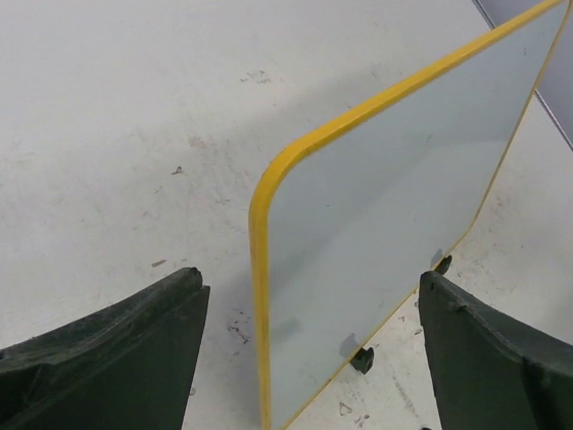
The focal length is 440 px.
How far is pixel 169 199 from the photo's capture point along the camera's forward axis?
0.415 meters

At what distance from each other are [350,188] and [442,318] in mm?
109

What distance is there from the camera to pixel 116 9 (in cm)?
47.3

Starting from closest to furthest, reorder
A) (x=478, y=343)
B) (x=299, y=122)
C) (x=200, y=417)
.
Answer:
(x=478, y=343)
(x=200, y=417)
(x=299, y=122)

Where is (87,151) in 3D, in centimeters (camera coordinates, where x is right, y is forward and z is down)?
(-17.3, 40.3, -5.5)

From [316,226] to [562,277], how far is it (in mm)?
552

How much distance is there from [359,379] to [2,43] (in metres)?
0.445

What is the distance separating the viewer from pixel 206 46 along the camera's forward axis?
1.641 feet

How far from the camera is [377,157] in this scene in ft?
0.715

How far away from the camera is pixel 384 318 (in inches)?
16.83

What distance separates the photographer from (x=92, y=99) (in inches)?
16.68

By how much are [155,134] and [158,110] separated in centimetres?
2.8

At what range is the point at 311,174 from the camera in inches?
7.05

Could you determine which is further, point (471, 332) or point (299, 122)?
point (299, 122)

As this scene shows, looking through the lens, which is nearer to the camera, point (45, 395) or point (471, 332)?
point (45, 395)

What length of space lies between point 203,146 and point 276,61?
0.158 metres

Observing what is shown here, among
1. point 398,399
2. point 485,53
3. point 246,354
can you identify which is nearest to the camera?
point 485,53

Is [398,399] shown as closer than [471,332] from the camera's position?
No

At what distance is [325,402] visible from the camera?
15.64 inches

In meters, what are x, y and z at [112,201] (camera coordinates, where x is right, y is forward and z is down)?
(-0.148, 0.394, -0.011)

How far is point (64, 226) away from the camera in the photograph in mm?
372

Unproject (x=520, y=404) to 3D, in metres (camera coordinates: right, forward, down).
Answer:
(0.037, 0.065, 0.030)

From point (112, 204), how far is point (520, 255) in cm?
50.9
